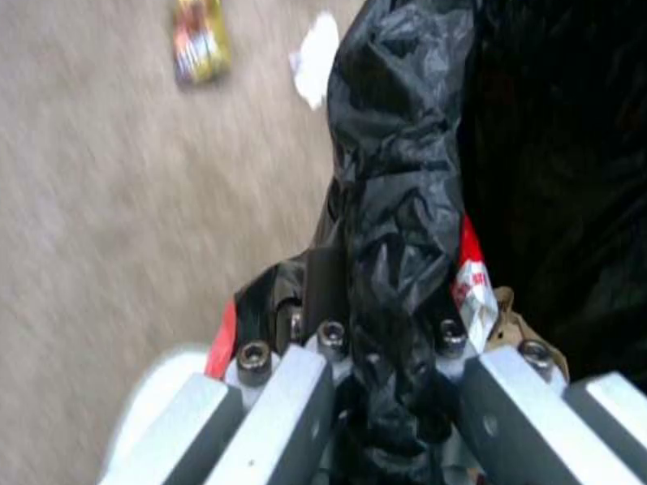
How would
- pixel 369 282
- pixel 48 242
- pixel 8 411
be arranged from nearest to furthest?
pixel 369 282, pixel 8 411, pixel 48 242

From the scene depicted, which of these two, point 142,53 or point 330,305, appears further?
point 142,53

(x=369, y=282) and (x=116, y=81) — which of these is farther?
(x=116, y=81)

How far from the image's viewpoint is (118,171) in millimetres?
431

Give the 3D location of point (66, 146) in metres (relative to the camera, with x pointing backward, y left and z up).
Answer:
(-0.429, 0.278, 0.078)

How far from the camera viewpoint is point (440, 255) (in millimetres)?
100

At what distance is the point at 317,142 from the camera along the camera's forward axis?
508 mm

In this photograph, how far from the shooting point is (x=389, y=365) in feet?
0.304

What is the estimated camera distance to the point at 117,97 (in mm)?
468

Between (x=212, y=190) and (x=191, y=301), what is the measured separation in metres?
0.103

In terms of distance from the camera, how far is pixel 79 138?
17.16 inches

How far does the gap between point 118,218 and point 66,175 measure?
2.65 inches

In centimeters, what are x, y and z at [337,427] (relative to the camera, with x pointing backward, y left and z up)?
(-9.6, -0.3, -3.4)

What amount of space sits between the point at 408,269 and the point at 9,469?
14.07 inches

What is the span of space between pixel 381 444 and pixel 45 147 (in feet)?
1.531

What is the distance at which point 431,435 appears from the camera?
92 millimetres

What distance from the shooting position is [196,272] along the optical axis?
0.406m

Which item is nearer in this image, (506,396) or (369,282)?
(506,396)

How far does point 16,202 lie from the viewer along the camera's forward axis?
15.44 inches

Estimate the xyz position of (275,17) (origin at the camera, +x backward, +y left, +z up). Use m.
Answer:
(-0.585, 0.070, 0.249)

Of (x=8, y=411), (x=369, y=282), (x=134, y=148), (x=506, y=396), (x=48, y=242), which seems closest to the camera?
(x=506, y=396)

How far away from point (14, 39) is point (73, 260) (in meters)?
0.245

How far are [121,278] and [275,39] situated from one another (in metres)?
0.330
